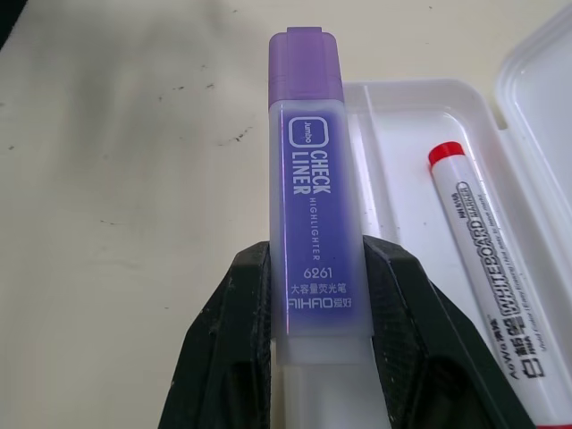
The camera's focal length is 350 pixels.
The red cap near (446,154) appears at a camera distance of 151 mm.
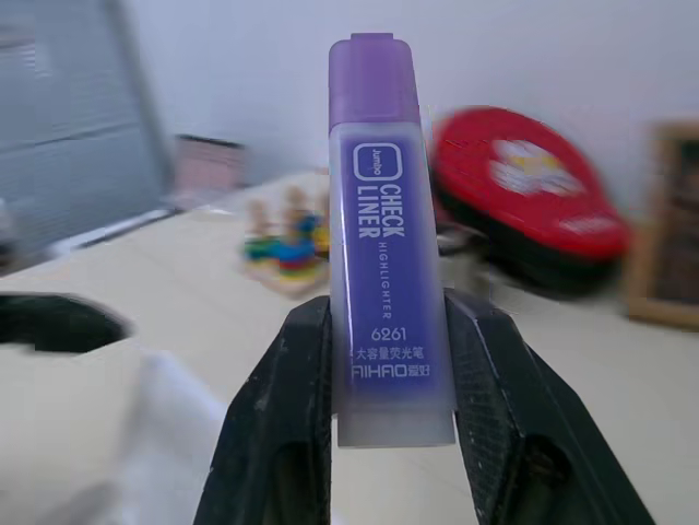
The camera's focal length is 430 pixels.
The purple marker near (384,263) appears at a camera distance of 93 mm.
